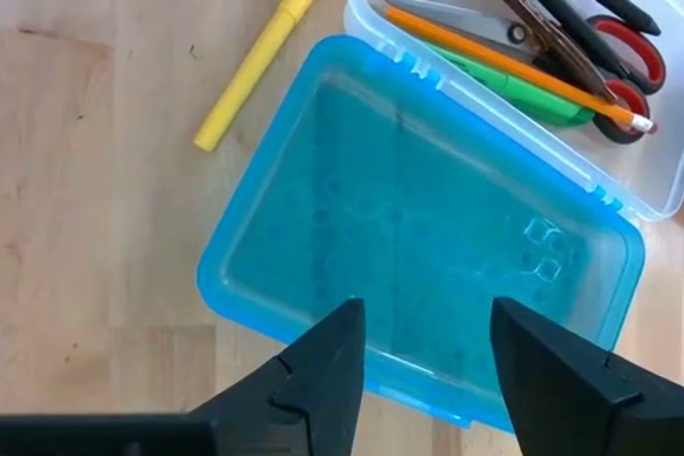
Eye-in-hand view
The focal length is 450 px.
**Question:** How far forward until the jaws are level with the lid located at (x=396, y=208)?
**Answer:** 0.135 meters

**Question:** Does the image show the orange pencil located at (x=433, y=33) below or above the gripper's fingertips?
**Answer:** above

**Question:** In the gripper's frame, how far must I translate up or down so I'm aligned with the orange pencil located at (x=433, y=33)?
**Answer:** 0.078 meters up

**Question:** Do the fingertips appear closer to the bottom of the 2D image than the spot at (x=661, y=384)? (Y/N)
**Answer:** N

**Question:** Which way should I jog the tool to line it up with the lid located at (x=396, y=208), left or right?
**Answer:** left

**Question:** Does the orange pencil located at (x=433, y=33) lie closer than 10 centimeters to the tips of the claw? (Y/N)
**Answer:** N

